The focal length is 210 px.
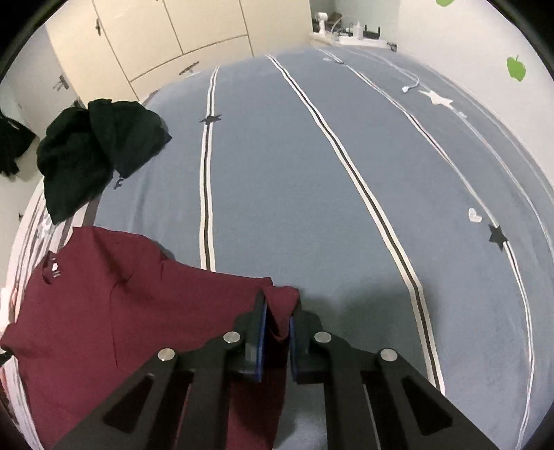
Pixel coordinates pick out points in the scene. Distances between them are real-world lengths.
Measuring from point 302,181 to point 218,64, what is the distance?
1233mm

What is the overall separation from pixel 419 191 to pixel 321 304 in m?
0.169

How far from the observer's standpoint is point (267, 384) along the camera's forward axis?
12.4cm

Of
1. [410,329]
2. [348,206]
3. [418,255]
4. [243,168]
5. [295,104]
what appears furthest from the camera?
[295,104]

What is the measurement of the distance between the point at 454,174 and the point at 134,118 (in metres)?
0.564

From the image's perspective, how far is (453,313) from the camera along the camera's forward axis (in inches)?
5.48

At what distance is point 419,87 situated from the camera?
332 millimetres

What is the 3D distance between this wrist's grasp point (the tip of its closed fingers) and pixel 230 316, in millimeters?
59

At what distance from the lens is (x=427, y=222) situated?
0.185 meters

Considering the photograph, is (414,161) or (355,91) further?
(355,91)

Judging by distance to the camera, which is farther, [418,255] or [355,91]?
[355,91]

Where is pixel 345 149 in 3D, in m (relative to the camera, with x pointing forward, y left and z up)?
(0.247, -0.083, 0.113)

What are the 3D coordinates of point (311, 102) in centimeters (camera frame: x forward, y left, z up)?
(30.9, -5.4, 23.0)

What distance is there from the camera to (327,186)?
0.222 meters

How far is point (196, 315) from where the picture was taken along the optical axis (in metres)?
0.166

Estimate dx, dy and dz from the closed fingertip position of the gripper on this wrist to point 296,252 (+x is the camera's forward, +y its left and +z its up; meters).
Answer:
(0.062, -0.014, 0.023)

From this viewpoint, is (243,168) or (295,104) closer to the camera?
(243,168)

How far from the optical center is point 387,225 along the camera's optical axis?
0.627 feet

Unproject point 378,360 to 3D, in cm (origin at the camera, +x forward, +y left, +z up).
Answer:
(6.4, -3.7, -4.6)

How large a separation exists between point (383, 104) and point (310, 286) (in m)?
0.339

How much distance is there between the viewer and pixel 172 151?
11.76 inches

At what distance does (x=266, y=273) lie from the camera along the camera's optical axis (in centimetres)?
18.6

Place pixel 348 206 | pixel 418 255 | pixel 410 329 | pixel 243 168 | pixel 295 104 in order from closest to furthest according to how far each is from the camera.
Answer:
1. pixel 410 329
2. pixel 418 255
3. pixel 348 206
4. pixel 243 168
5. pixel 295 104

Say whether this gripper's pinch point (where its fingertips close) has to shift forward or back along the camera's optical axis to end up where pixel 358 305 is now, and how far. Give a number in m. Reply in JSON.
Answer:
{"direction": "forward", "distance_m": 0.032}

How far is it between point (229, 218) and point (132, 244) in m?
0.128

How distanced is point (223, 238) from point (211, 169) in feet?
0.353

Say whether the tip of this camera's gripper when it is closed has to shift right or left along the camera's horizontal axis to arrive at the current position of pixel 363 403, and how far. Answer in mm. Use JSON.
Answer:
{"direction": "right", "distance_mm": 23}
